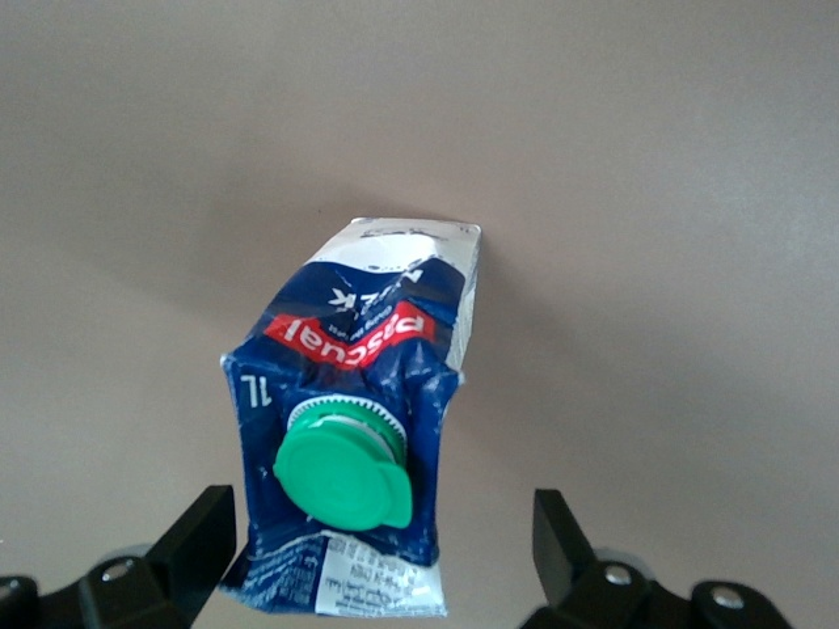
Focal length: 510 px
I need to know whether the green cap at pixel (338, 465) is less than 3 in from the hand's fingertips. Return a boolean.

true

